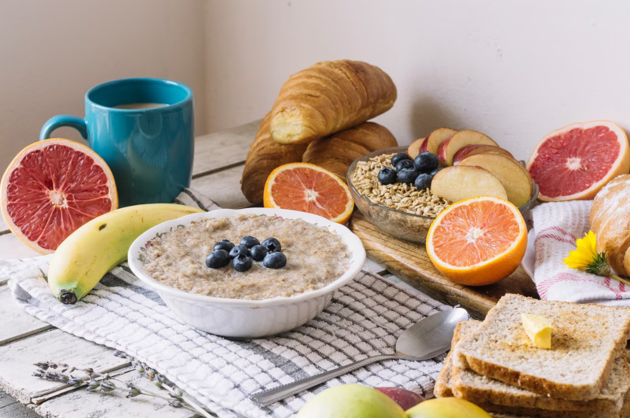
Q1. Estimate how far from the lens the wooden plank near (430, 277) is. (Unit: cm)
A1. Looks like 73.9 cm.

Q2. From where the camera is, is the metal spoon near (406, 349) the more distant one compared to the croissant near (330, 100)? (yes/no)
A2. no

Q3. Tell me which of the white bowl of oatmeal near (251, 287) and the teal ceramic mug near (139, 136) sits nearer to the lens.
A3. Looks like the white bowl of oatmeal.

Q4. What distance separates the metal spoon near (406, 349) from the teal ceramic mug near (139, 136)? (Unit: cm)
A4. Around 29.6 cm, point to point.

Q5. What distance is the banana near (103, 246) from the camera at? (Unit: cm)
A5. 74.3 cm or so.

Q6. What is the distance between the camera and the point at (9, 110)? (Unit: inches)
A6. Roughly 43.0 in from the viewpoint.

